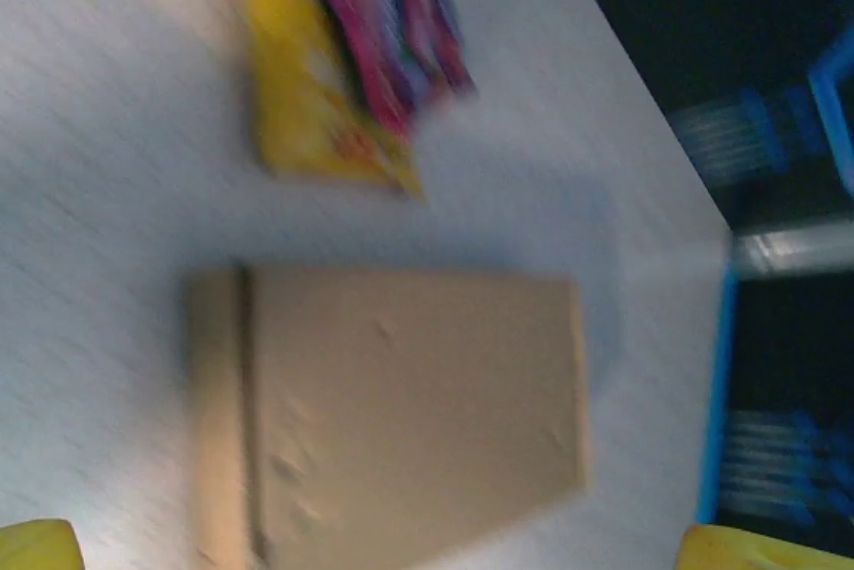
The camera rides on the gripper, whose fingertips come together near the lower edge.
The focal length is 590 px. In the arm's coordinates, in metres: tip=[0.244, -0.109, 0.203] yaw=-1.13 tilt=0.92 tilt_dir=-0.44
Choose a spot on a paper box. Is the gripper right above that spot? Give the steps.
Paper box: pixel (407, 439)
Where the gripper would land: (26, 444)
Offset right in the image ≈ 0.161 m
Offset up in the image ≈ -0.005 m
Image right, in the arm's axes = (cos(yaw), sin(yaw)) = (cos(-1.13), sin(-1.13)) = (0.427, -0.904)
Image up, in the arm's axes = (-sin(yaw), cos(yaw)) = (0.904, 0.427)
Move = offset right × image right + offset up × image up = 0.161 × (0.427, -0.904) + (-0.005) × (0.904, 0.427) = (0.064, -0.148) m
New position = tip + move = (0.244, -0.109) + (0.064, -0.148) = (0.308, -0.257) m
Distance to move = √(0.064² + (-0.148)²) = 0.161 m
Lined up (within 0.02 m)? 0.161 ≥ 0.02, so no
